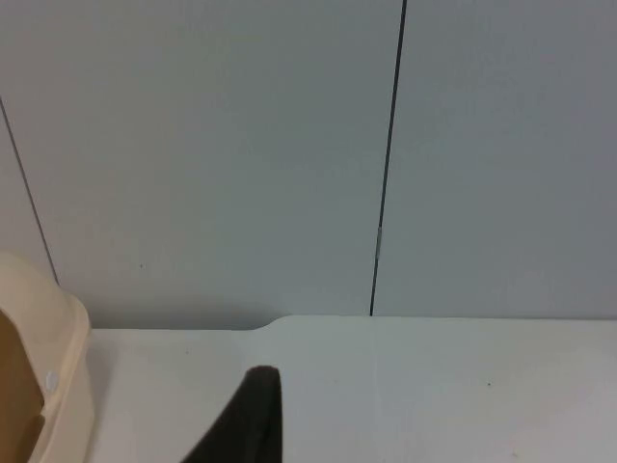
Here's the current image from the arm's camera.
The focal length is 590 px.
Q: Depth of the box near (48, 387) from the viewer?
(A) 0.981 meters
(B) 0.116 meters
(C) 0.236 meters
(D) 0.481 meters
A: (D) 0.481 meters
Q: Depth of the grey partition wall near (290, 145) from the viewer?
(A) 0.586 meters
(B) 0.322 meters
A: (A) 0.586 meters
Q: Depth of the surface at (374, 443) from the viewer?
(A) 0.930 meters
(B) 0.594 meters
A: (B) 0.594 meters
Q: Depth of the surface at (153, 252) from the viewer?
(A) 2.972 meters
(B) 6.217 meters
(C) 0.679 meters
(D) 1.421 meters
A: (C) 0.679 meters
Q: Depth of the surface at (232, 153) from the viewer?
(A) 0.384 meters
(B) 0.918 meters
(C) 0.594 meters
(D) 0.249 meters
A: (C) 0.594 meters
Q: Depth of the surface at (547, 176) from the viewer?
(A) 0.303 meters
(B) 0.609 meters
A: (B) 0.609 meters
